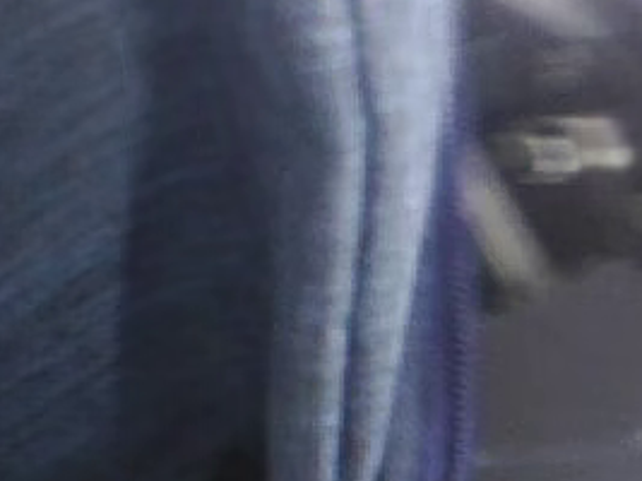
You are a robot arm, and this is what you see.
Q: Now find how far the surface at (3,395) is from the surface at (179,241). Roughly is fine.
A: About 2 cm.
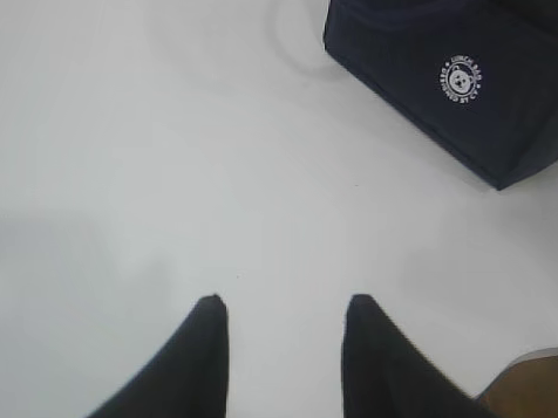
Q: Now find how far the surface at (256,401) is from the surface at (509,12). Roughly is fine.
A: About 29 cm.
